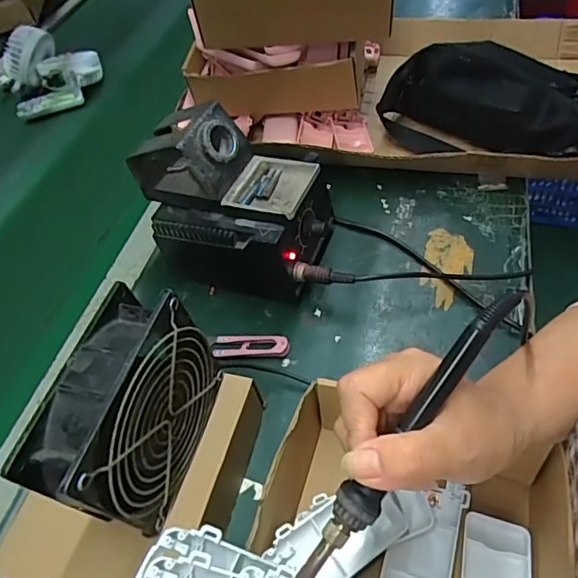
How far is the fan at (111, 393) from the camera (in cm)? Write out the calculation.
Endpoints: (170, 291), (71, 507)
Actual size ~ 15.1 cm
Size in pixels = sqrt((170 - 71)**2 + (507 - 291)**2) = 238 px
Focal length ~ 510 px
Distance from the camera = focal length * actual size / size in pixels = 510 * 15.1 / 238 = 32.4 cm
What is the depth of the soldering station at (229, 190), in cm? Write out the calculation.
Endpoints: (137, 148), (320, 261)
Actual size ~ 20.7 cm
Size in pixels = sqrt((320 - 137)**2 + (261 - 148)**2) = 215 px
Distance from the camera = focal length * actual size / size in pixels = 510 * 20.7 / 215 = 49.1 cm
